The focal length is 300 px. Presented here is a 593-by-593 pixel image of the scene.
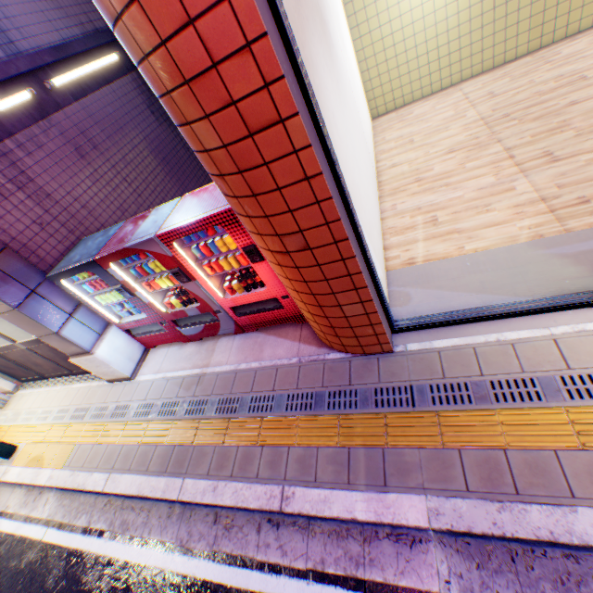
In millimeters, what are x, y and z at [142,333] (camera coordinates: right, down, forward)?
(-2756, 654, 5297)

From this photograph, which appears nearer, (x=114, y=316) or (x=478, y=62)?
(x=114, y=316)

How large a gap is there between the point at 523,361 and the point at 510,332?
13.9 inches

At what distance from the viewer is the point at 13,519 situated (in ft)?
15.3

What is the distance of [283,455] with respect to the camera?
10.8 feet

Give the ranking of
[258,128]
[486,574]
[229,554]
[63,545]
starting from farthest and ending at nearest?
[63,545]
[229,554]
[486,574]
[258,128]

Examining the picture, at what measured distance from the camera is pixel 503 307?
3.24m

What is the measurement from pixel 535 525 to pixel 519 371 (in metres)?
1.25

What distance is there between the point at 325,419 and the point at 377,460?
0.70 metres

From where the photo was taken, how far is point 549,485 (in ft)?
7.45

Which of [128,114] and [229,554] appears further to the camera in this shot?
[128,114]

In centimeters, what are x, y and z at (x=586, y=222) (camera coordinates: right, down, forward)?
(350, -89, 358)

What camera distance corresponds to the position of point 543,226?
380 centimetres

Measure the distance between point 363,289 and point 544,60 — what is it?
7957 mm

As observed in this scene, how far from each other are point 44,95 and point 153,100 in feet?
9.38

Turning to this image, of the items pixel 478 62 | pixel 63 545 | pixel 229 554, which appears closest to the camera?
pixel 229 554

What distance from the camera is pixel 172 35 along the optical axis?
1568mm

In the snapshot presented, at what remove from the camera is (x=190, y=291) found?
13.7 ft

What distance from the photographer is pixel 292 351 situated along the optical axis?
421 centimetres

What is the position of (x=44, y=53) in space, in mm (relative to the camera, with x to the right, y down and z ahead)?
(-4304, -4146, 5055)

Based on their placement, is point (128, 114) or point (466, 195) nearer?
point (466, 195)

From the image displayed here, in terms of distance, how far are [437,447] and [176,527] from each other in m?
3.11

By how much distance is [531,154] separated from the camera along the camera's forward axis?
15.6 feet
